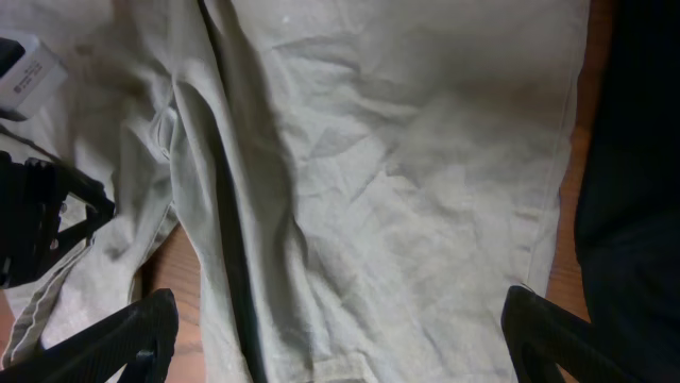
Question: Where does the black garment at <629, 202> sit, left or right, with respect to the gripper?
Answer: Right!

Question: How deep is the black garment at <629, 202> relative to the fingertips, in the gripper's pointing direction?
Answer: The black garment at <629, 202> is 4.1in ahead.

